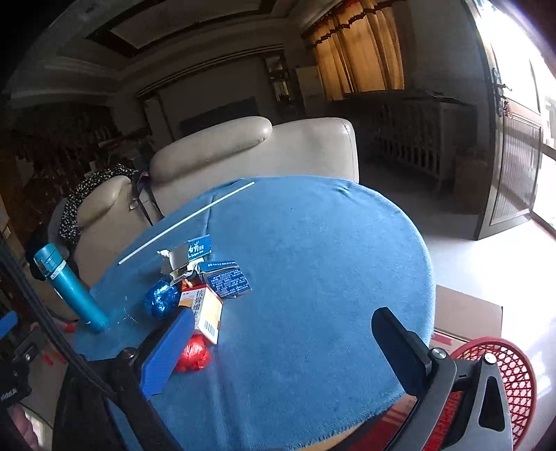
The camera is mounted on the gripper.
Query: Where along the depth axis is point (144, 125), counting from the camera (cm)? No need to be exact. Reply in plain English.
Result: The camera sees point (144, 125) at a depth of 337 cm.
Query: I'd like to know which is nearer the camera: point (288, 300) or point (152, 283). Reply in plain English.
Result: Of point (288, 300) and point (152, 283), the shallower in depth is point (288, 300).
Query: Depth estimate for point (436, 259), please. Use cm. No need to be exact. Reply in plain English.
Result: The z-distance from the camera to point (436, 259) is 99 cm.
